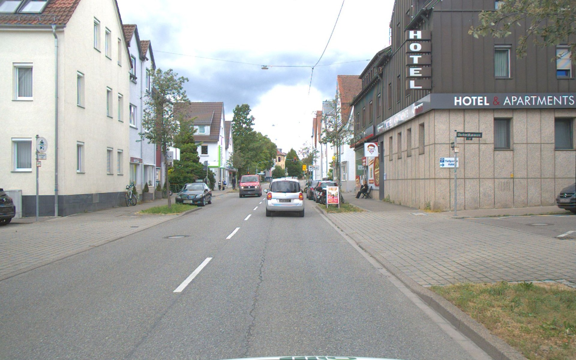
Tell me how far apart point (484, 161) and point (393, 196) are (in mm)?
8334

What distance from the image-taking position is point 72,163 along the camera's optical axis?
68.9ft

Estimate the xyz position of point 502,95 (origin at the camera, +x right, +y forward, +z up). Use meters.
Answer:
(8.89, 20.49, 3.28)

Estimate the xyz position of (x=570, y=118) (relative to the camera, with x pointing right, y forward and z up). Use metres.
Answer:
(11.99, 20.93, 2.42)

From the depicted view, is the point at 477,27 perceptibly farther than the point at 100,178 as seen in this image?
No

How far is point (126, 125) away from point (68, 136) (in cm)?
774

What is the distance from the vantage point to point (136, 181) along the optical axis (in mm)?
31533

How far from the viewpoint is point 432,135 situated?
832 inches

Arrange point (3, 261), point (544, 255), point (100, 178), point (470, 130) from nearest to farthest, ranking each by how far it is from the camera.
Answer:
1. point (544, 255)
2. point (3, 261)
3. point (470, 130)
4. point (100, 178)

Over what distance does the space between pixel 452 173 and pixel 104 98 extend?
17376mm

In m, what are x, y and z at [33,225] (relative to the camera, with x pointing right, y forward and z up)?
(-9.44, 17.61, -1.68)

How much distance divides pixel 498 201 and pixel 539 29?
682 inches

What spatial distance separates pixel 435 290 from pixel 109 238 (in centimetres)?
996

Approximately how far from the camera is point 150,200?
32.5 meters

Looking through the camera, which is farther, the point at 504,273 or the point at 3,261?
the point at 3,261

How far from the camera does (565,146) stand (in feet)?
69.3

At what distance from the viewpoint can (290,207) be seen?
1980 cm

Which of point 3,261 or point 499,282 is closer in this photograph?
point 499,282

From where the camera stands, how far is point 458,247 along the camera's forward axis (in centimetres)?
1055

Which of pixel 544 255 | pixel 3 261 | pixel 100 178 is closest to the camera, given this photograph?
pixel 544 255

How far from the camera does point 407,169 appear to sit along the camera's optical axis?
25366 millimetres

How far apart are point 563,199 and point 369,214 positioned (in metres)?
7.32

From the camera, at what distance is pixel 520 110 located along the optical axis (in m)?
20.8
